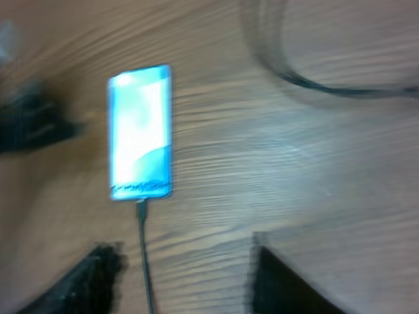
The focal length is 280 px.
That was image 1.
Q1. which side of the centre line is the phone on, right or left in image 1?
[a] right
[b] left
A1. [b] left

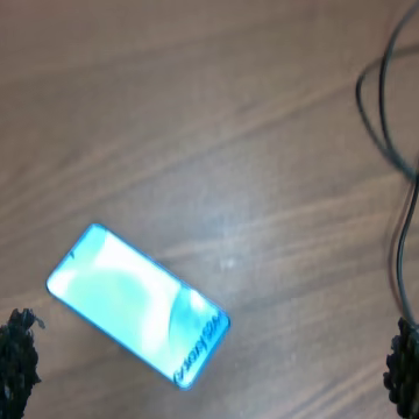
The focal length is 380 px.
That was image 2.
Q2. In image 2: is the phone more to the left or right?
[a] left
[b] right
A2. [a] left

